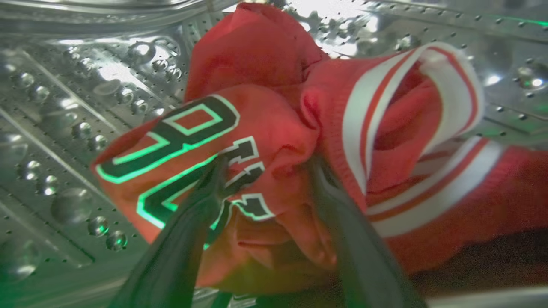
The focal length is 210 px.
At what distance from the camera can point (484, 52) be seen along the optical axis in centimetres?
21.2

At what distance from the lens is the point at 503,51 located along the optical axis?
204 mm
